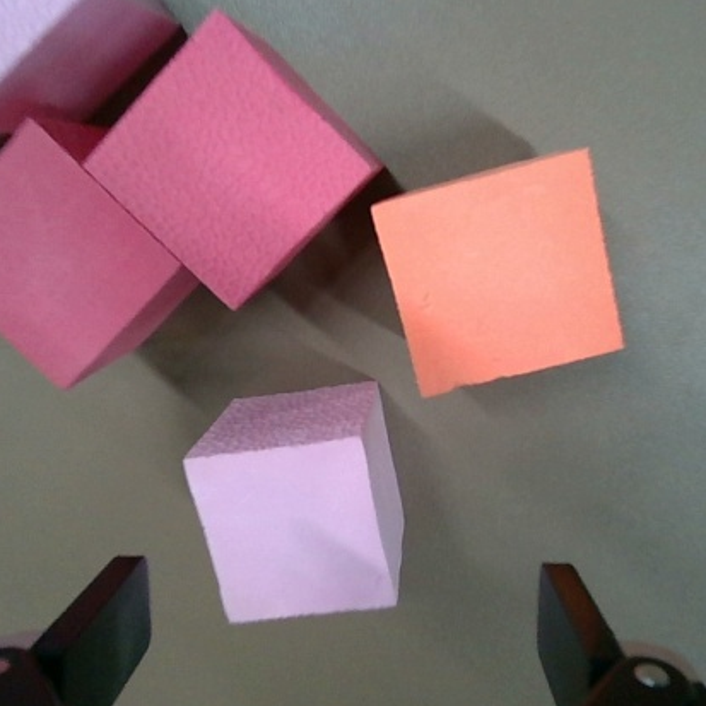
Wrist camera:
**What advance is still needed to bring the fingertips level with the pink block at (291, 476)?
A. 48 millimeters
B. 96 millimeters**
A

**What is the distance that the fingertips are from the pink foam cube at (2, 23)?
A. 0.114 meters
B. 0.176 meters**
B

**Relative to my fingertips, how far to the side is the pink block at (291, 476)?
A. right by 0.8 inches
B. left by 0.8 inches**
B

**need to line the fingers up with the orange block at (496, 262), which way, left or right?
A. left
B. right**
B

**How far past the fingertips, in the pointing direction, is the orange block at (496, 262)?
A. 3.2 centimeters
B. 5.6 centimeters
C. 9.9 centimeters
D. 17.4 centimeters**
A

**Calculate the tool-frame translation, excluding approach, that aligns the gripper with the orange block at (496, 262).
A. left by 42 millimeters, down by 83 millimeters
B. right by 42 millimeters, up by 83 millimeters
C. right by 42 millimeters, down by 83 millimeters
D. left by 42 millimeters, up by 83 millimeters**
B

